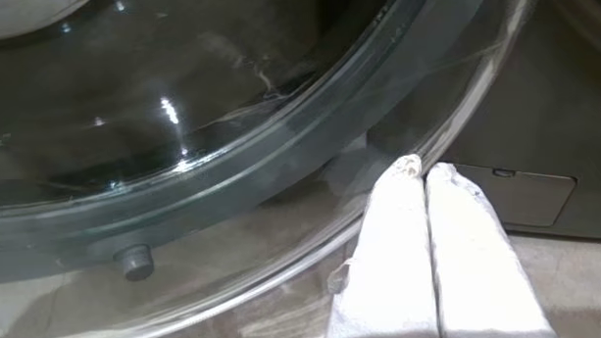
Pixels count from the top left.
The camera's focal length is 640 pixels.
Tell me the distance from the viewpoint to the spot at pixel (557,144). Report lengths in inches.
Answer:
25 in
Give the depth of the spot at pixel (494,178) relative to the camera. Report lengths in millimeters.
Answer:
688 mm
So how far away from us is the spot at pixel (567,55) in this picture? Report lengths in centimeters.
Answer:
53 cm
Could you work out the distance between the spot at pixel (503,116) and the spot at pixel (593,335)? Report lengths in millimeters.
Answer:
304 mm
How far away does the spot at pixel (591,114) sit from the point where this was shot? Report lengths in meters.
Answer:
0.58 m
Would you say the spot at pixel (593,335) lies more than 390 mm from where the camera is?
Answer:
yes
